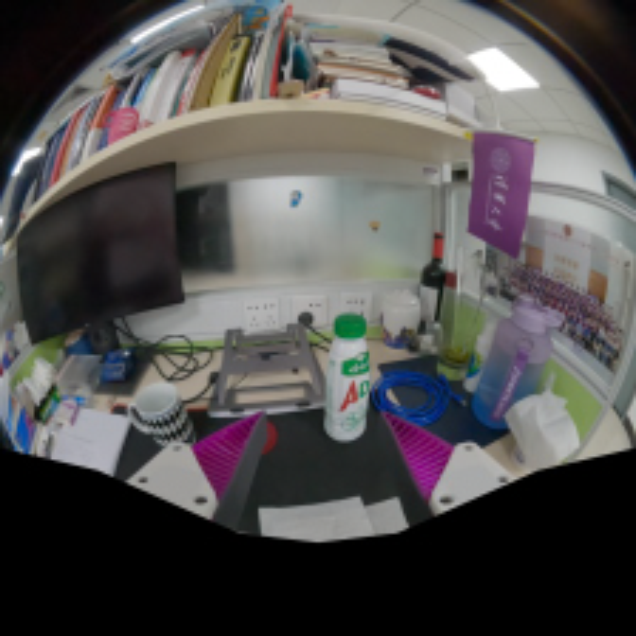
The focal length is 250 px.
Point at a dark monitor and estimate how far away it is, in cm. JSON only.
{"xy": [112, 254], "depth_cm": 38.1}
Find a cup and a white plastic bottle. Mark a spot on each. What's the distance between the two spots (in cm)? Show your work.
Cup: at (160, 401), depth ~ 32.7 cm
White plastic bottle: at (347, 373), depth ~ 30.4 cm
Gap across the image ~ 30.4 cm
Depth gap = 32.7 - 30.4 = 2.3 cm
Straight-line distance = sqrt(gap across the image**2 + depth gap**2) = sqrt(30.4**2 + 2.3**2) = 30.5 cm
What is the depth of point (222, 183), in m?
0.47
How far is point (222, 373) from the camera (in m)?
0.46
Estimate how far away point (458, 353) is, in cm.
47.5
